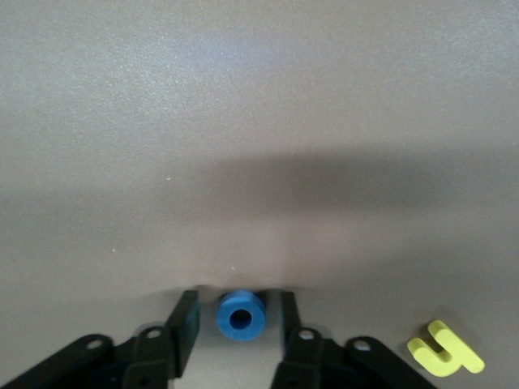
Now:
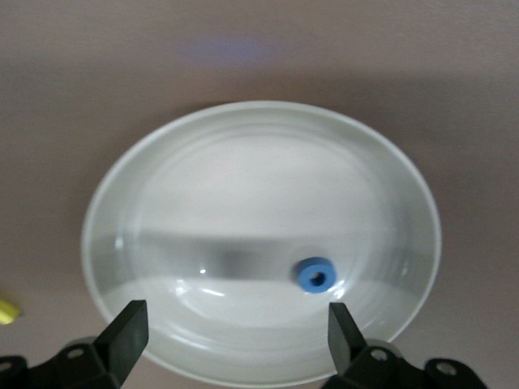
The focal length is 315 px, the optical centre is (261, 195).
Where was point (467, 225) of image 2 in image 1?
out of view
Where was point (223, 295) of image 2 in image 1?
out of view
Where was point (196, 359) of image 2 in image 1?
out of view
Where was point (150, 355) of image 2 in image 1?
out of view
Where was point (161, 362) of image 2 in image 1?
out of view
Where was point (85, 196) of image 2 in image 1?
out of view
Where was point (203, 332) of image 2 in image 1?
out of view
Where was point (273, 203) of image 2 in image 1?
out of view
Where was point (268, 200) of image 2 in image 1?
out of view
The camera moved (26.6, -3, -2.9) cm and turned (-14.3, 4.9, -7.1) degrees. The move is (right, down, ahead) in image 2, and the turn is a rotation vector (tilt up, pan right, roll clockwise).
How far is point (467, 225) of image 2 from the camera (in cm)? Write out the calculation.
Match in image 1: out of view, so can't triangulate
Estimated depth ≈ 19.4 cm
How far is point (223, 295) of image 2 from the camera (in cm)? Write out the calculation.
Match in image 1: out of view, so can't triangulate
Estimated depth ≈ 21.1 cm
